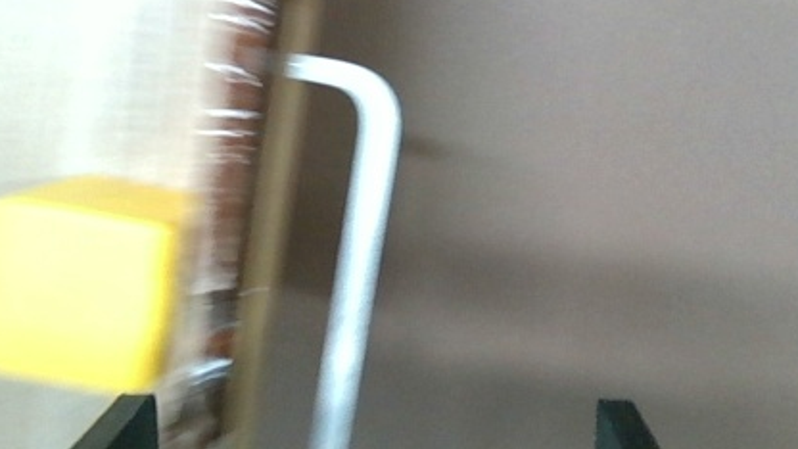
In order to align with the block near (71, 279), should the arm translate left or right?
Left, I think.
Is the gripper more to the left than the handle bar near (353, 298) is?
no
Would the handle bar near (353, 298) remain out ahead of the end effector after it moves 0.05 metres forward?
yes
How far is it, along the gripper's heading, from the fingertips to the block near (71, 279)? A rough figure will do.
That'd be 4 centimetres.
